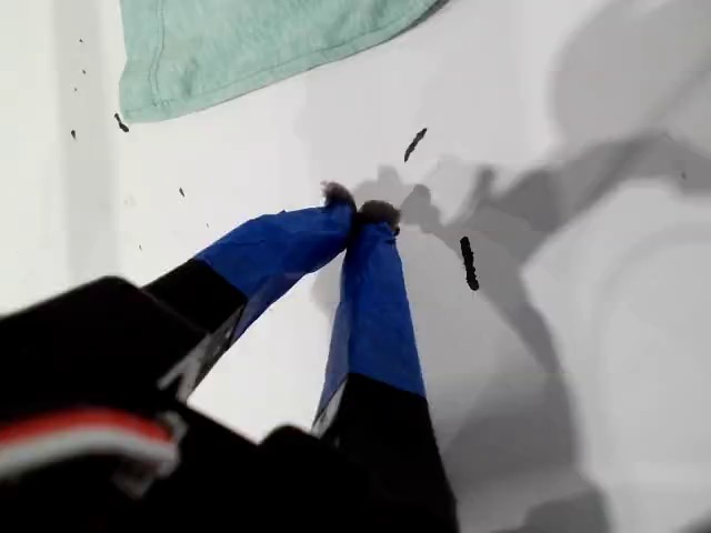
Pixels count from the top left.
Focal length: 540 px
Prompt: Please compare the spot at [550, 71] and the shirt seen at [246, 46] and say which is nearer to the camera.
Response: spot at [550, 71]

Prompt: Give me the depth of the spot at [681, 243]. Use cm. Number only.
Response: 13.7

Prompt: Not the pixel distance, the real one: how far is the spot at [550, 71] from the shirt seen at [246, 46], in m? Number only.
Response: 0.096

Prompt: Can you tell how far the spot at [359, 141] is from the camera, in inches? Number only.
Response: 6.8

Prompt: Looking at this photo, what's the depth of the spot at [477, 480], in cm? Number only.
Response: 17.7

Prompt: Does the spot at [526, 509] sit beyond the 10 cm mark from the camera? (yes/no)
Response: Yes.

